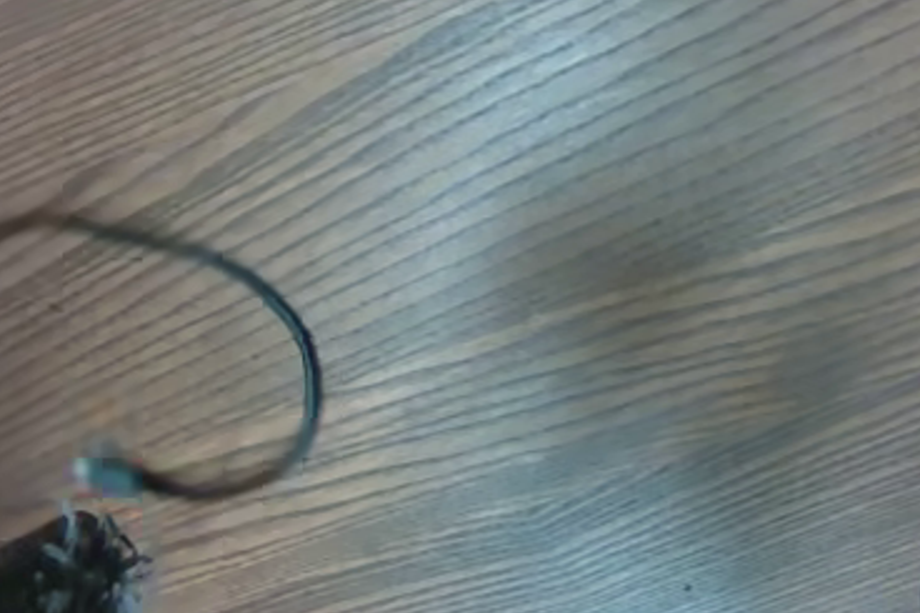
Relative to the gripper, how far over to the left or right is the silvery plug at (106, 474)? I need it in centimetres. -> It's 18.3 centimetres left.
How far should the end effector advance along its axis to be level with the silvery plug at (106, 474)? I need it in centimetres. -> 20.0 centimetres along the approach axis.
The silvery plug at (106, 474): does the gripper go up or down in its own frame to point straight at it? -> Shift down.
